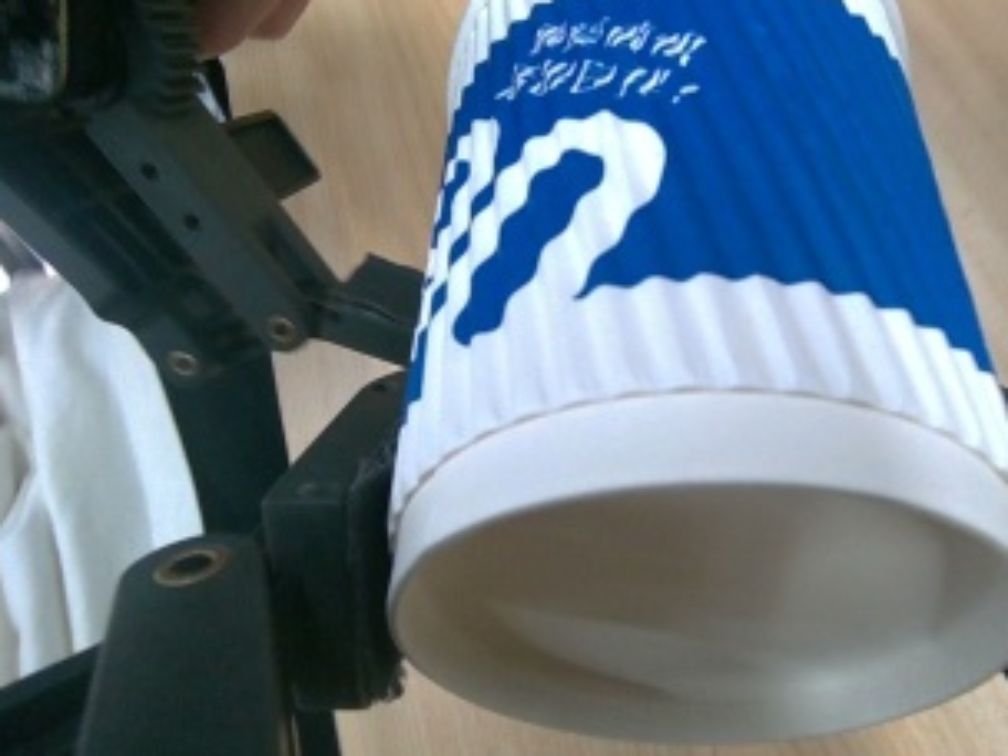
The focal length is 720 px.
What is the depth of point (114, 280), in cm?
13.0
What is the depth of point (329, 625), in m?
0.070
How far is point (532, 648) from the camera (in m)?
0.079
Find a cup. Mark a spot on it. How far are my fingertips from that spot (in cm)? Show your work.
Where the fingertips would meet: pixel (671, 426), depth ≈ 11.2 cm
Cup: pixel (694, 306), depth ≈ 5.9 cm
Ahead = object depth - fingertip depth = 5.9 - 11.2 = -5.3 cm
Right of the fingertips ≈ -0.2 cm
Down from the fingertips ≈ -1.4 cm
Straight-line distance = sqrt(ahead^2 + right^2 + down^2) = sqrt((-5.3)^2 + (-0.2)^2 + (-1.4)^2) = 5.5 cm
